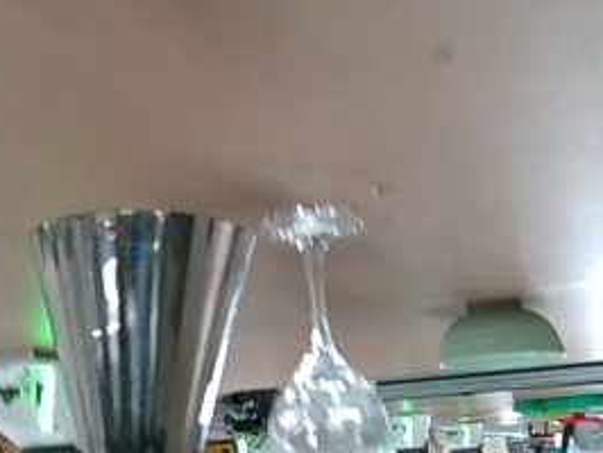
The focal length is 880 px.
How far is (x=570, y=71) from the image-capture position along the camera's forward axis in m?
0.39

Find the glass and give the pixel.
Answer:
(320, 404)

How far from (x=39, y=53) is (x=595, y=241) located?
52.0cm

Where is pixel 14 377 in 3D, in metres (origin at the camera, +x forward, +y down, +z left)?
(1.092, 0.193, 0.367)

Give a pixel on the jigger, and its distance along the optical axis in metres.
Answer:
(141, 327), 0.140 metres

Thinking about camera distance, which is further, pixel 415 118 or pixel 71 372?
pixel 415 118

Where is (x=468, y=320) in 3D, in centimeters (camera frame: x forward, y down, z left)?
(98.2, 10.1, -17.7)

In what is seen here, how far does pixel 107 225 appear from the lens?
141 millimetres

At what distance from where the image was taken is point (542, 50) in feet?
1.19

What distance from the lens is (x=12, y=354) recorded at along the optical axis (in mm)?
1072

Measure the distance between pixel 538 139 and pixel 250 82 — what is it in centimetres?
17.5

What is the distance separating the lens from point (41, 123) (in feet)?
1.25

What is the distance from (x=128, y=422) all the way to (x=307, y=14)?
203 millimetres

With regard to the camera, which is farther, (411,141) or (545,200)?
(545,200)

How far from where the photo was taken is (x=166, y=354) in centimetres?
14.2

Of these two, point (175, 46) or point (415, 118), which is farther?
point (415, 118)

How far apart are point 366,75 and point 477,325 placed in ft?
2.10

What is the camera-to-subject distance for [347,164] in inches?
18.63

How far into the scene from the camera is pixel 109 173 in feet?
1.49
